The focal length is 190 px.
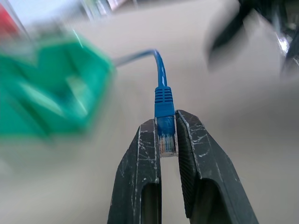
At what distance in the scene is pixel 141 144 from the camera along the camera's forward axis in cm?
7.0

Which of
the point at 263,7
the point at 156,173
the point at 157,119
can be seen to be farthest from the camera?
the point at 263,7

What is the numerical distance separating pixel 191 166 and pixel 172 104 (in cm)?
4.5

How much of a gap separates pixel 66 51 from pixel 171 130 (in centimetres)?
21.1

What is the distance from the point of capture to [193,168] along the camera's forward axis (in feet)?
0.202

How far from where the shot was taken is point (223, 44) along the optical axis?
0.579 ft

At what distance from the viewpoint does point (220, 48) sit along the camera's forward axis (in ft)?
0.585

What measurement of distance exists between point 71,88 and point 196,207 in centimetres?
22.5

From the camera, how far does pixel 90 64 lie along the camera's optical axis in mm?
233

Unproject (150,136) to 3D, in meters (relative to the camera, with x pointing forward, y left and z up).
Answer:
(0.074, 0.000, -0.009)

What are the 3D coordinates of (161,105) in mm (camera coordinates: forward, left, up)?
(101, -7, 4)

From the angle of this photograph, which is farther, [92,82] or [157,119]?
[92,82]

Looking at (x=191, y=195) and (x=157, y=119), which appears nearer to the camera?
(x=191, y=195)

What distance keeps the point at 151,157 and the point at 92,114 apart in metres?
0.157

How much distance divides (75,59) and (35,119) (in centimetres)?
10.2

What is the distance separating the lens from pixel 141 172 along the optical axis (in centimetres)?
6.1

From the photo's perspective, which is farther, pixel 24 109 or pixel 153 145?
pixel 24 109

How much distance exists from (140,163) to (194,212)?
2.7 cm

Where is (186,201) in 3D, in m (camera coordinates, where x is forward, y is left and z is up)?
(0.069, -0.014, -0.034)

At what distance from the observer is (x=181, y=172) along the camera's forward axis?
0.248 feet

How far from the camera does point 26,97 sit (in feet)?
0.523

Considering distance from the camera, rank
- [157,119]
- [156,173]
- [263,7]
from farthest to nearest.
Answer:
[263,7] > [157,119] > [156,173]

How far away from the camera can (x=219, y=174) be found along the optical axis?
5.9 centimetres
